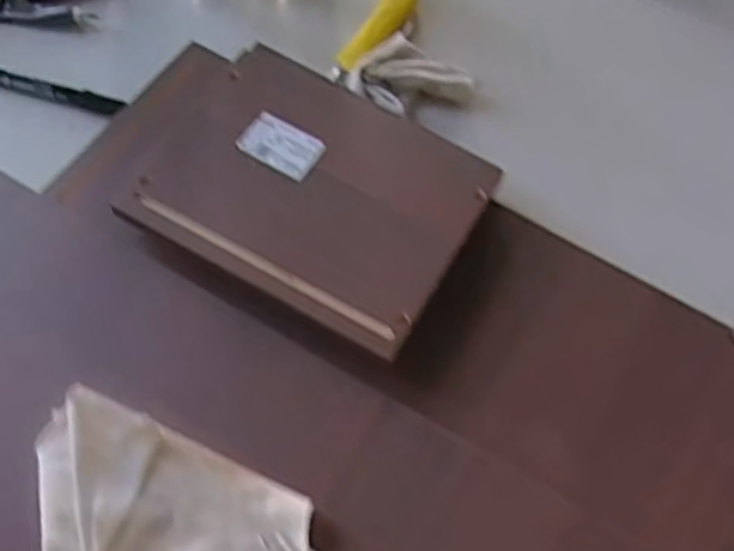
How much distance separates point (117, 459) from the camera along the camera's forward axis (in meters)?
0.51

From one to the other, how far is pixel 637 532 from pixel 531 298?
0.18 metres

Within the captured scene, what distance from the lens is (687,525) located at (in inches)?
21.96

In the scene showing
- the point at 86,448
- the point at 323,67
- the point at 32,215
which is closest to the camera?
the point at 86,448

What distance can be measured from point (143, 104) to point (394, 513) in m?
0.41

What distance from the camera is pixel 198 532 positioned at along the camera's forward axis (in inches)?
19.62

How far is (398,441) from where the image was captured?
1.821 feet

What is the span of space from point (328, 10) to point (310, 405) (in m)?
0.44

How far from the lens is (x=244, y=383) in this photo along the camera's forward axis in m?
0.56

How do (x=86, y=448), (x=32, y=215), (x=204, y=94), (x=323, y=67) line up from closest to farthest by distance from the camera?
(x=86, y=448) < (x=32, y=215) < (x=204, y=94) < (x=323, y=67)

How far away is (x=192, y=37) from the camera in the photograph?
30.63 inches

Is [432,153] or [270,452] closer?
[270,452]

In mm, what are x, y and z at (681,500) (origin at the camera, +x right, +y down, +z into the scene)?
(215, 154, 567)

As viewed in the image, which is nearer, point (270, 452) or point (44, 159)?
point (270, 452)

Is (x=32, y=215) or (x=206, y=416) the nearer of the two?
(x=206, y=416)

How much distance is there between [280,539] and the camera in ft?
1.64

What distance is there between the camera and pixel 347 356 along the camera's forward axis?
57.6 centimetres

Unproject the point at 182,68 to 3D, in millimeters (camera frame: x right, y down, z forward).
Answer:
(-167, -187, 725)

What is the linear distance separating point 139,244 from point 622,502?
1.281 feet

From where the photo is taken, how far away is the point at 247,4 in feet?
2.64

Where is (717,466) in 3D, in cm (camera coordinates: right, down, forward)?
(24.7, 13.5, 58.5)

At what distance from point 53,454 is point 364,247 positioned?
264 mm

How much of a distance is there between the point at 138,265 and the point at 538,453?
1.051 ft
